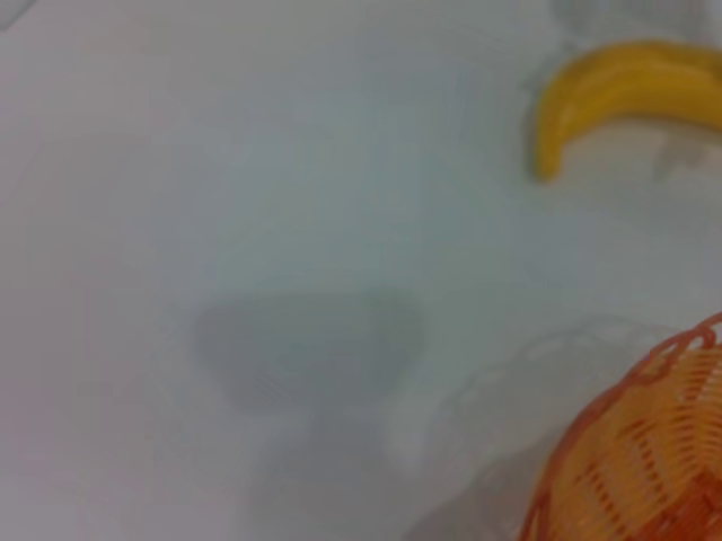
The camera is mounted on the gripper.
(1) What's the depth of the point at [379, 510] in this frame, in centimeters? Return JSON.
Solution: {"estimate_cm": 30.1}
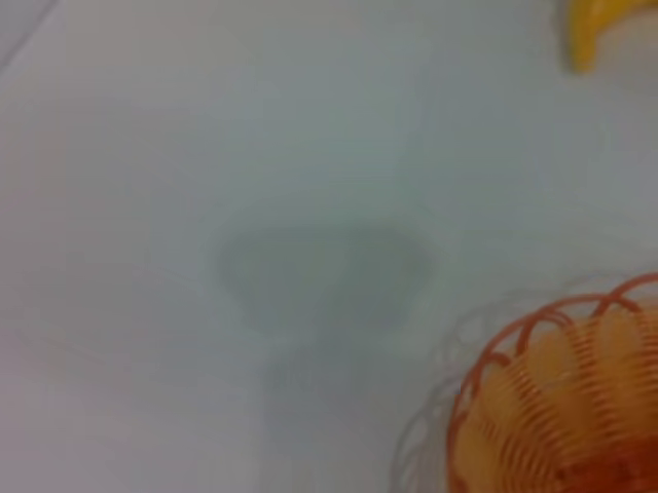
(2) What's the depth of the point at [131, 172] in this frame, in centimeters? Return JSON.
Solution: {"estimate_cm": 38.8}
